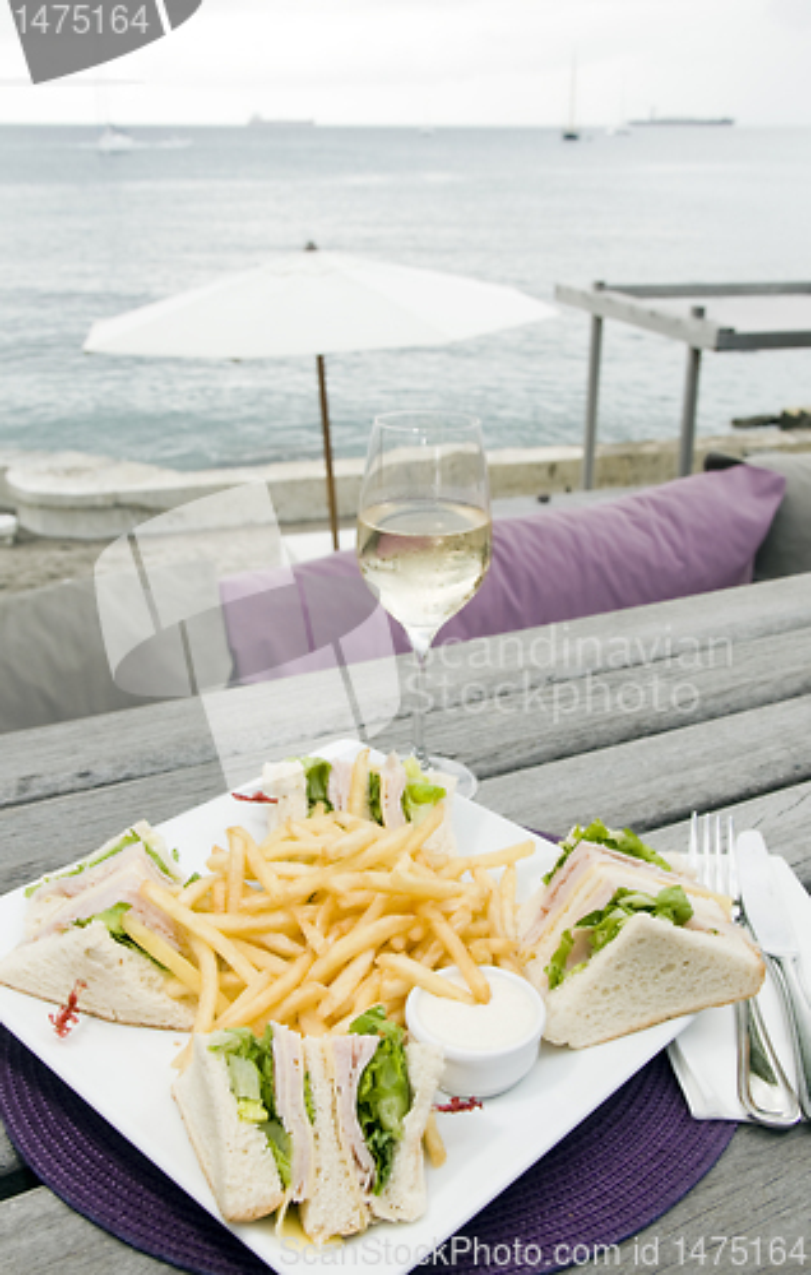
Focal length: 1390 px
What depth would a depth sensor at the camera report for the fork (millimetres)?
618 mm
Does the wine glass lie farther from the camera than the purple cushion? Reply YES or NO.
NO
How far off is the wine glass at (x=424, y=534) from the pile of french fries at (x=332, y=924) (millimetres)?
253 mm
